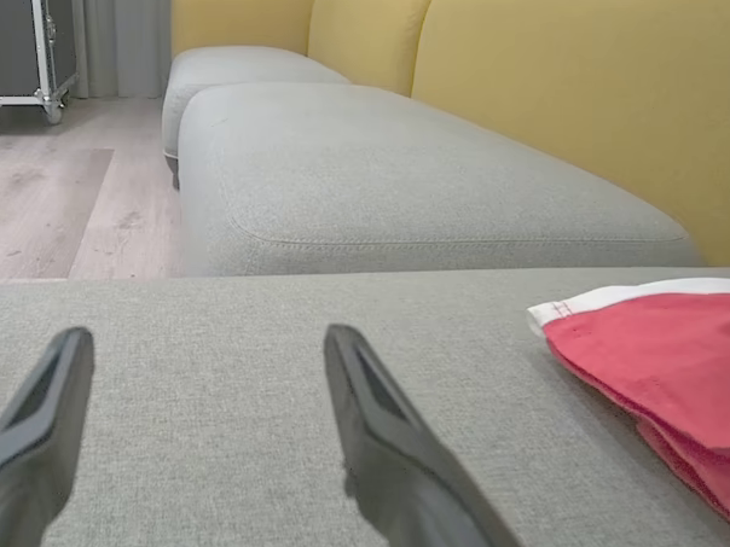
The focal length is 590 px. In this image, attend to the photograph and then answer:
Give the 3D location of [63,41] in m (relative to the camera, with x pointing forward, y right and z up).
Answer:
(2.578, -1.396, 1.113)

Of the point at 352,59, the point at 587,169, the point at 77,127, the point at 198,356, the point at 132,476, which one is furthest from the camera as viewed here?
the point at 77,127

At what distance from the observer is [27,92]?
2.22 metres

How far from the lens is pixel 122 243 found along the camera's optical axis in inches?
54.61

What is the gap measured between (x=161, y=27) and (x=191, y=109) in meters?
2.38

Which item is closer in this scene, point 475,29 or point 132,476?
point 132,476

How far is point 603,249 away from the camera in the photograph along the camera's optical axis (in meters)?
0.72

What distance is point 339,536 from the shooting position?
212 millimetres

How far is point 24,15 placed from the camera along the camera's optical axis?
6.957 feet

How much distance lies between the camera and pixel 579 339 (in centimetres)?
32.0

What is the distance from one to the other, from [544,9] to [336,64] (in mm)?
1273

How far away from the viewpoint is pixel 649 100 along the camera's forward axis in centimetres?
92.8

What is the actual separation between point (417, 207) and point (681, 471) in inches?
17.88

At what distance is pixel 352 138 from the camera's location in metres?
0.90

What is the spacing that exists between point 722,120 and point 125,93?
10.791 ft

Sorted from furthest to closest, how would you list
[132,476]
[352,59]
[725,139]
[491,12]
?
[352,59] > [491,12] > [725,139] > [132,476]

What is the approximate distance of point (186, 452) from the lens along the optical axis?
0.768 ft

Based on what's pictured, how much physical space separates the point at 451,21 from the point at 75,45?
7.872 feet

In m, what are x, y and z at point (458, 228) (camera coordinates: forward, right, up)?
(0.675, 0.094, 0.047)

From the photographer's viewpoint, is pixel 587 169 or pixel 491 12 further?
pixel 491 12

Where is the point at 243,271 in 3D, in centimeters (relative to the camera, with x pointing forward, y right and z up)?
(62.1, -12.7, 0.3)

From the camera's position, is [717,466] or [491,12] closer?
[717,466]

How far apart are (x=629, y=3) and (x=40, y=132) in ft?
7.43
